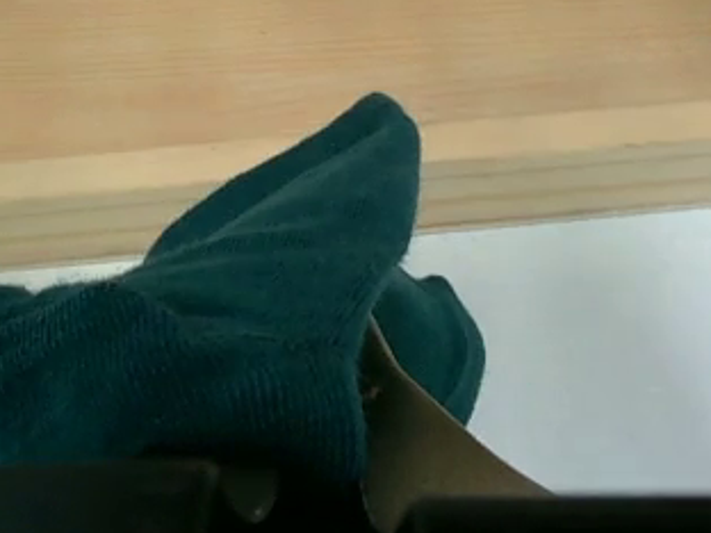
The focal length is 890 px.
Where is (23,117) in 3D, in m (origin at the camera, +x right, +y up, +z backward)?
(-0.136, 0.061, -0.356)

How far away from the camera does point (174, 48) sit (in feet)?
1.22

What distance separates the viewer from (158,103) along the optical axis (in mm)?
359

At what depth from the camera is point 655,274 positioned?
33.4 centimetres

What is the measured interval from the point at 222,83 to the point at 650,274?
18.5cm

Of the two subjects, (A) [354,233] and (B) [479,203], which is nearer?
(A) [354,233]

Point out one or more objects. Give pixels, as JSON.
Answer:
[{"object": "dark teal sock", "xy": [194, 315]}]

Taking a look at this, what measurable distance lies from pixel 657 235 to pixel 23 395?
11.21 inches

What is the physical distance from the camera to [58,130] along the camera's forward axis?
1.159 ft

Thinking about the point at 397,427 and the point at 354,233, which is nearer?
the point at 397,427

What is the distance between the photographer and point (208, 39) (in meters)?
0.37

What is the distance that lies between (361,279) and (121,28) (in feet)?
0.97

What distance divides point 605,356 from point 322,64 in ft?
0.53

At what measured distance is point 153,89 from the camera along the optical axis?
0.36 metres

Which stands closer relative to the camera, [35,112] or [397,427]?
[397,427]

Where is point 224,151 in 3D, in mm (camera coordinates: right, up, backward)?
(-44, 39, -294)

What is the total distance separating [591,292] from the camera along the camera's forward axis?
33.1 centimetres

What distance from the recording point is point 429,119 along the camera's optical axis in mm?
358
